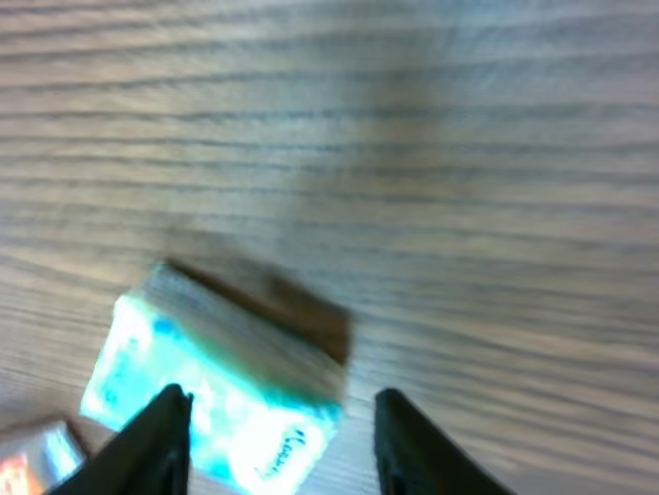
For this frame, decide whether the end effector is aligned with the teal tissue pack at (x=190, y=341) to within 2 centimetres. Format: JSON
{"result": false}
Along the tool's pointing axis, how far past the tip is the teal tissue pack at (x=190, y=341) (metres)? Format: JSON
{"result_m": 0.033}
